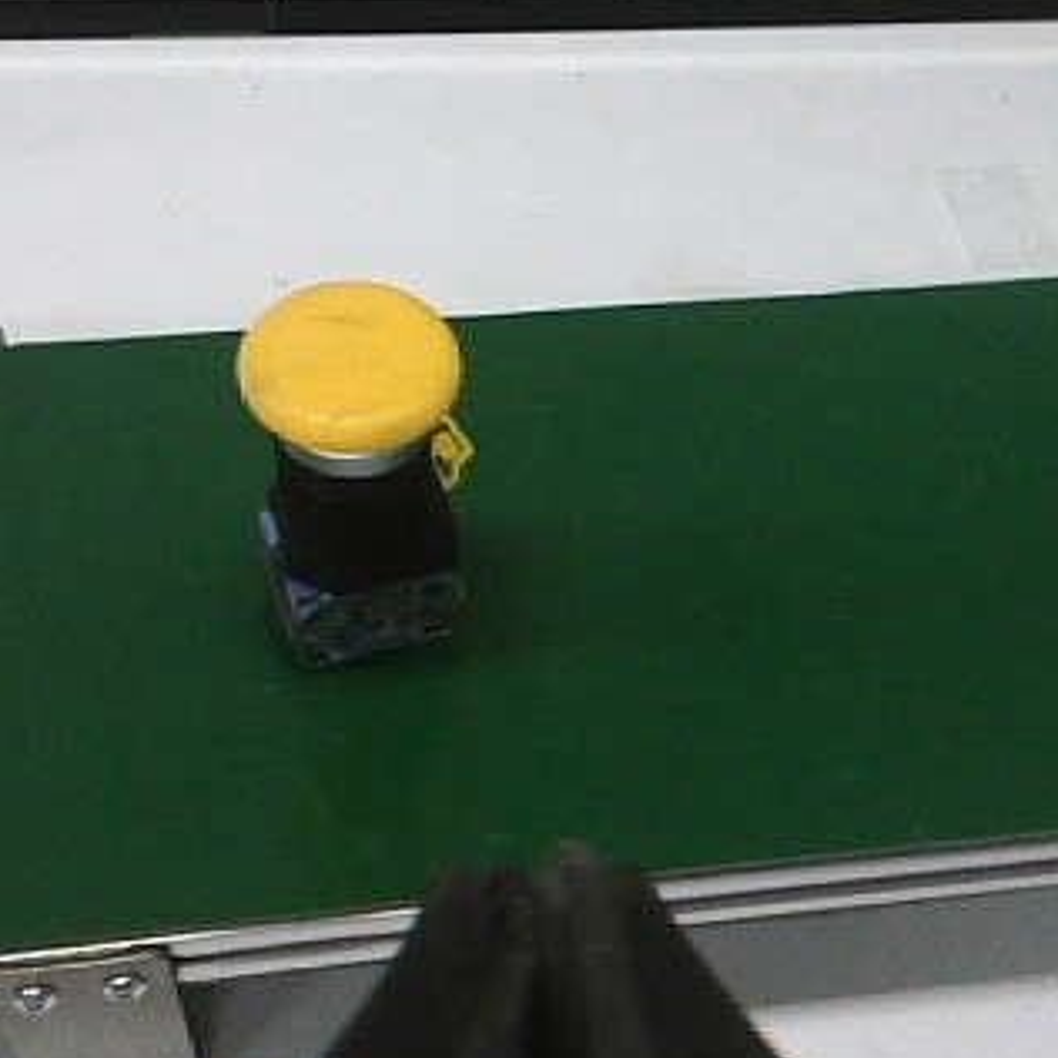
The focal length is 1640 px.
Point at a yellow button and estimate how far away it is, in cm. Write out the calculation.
Position in the image: (349, 369)
Edges: (239, 366), (460, 366)
Size in pixels = 460 - 239 = 221 px
Actual size: about 3.7 cm
Depth = focal length * actual size / size in pixels = 1640 * 3.7 / 221 = 27.5 cm
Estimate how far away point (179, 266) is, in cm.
48.8
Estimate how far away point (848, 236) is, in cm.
51.5
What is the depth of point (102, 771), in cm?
31.2
